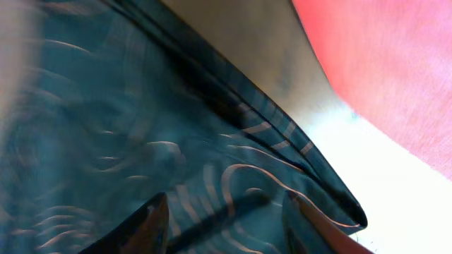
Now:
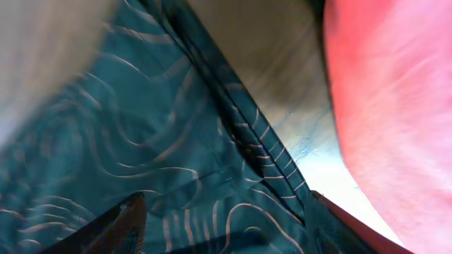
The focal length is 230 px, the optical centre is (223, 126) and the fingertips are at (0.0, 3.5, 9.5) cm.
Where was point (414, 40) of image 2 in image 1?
out of view
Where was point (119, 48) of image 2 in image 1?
[53, 30]
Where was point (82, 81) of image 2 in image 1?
[35, 79]
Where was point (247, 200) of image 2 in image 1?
[237, 160]
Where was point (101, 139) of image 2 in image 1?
[76, 136]
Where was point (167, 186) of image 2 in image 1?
[149, 167]
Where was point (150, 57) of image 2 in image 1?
[90, 31]
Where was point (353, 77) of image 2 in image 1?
out of view
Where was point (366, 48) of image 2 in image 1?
out of view
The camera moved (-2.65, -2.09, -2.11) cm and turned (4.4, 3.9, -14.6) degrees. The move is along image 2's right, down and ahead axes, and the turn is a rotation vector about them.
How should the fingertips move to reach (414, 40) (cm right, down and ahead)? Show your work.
Match in image 1: out of view, so can't triangulate
Depth ≈ 11.3 cm
Right of the camera = (x - centre x) * depth / focal length = (414 - 223) * 11.3 / 230 = 9.4 cm
Down from the camera = (y - centre y) * depth / focal length = (40 - 126) * 11.3 / 230 = -4.2 cm
Offset = (right, down, depth) - fingertips = (9.4, -4.2, 11.3) - (0.0, 3.5, 9.5) = (9.4, -7.7, 1.8) cm
Between the fingers? no
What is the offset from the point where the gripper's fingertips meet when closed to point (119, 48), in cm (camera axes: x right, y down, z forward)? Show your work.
Match in image 1: (53, 30)
Lens distortion: small
Without the rotation = (53, 30) rotated by (-4.4, -3.9, 14.6) degrees = (63, 4)
Parallax in x = 63 - 119 = -56 px
Pixels from centre = 63 - 223 = -160 px
Depth = (focal length * move right - pixels from centre * move ahead) / parallax = (230 * (-2.65) - (-160) * (-2.11)) / (-56) = (-609.5 - 337.6) / (-56) = -947.1 / (-56) = 16.9 cm
Right of the camera = (x - centre x) * depth / focal length = (119 - 223) * 16.9 / 230 = -7.6 cm
Down from the camera = (y - centre y) * depth / focal length = (48 - 126) * 16.9 / 230 = -5.7 cm
Offset = (right, down, depth) - fingertips = (-7.6, -5.7, 16.9) - (0.0, 3.5, 9.5) = (-7.6, -9.2, 7.4) cm
Between the fingers? no
